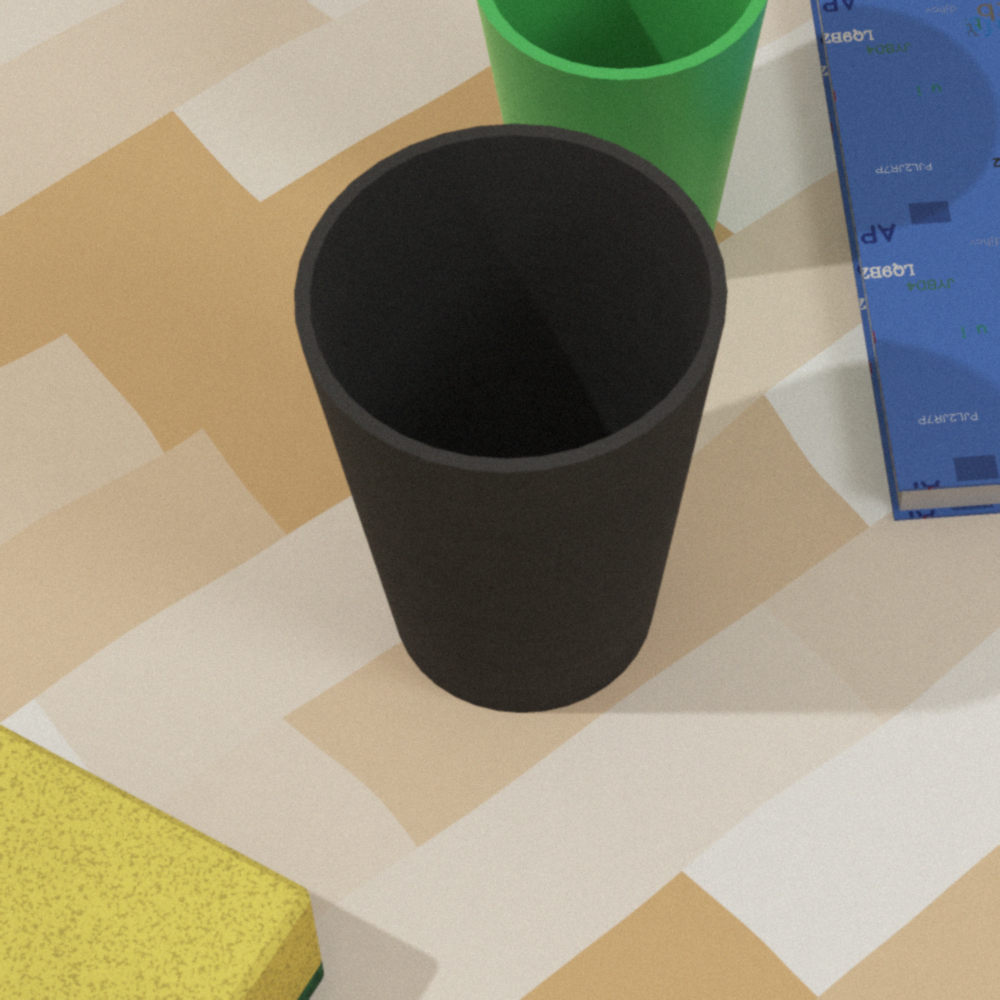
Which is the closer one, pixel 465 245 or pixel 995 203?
pixel 465 245

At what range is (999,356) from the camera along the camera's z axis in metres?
0.690

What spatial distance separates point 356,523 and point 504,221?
0.097 m

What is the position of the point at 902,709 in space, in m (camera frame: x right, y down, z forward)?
(0.086, 0.045, 0.656)

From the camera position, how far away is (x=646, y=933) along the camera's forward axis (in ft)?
2.065

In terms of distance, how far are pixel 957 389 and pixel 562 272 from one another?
0.109 metres

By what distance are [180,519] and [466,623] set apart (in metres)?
0.096

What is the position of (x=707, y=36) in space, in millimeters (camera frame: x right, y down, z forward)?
(47, -106, 699)

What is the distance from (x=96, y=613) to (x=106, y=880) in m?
0.093

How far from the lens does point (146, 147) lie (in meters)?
0.747

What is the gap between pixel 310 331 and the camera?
1.887ft

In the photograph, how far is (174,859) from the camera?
59.9 centimetres

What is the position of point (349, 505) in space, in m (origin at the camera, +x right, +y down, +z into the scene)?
(-0.034, 0.001, 0.689)

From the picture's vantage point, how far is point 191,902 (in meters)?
0.594

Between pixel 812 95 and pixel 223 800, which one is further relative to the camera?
pixel 812 95

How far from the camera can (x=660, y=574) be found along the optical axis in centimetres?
64.1

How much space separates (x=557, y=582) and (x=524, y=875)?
72 mm

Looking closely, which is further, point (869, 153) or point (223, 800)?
point (869, 153)

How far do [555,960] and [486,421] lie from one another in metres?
0.119

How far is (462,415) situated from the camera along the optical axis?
66.0 cm

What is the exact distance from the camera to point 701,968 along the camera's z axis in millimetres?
625
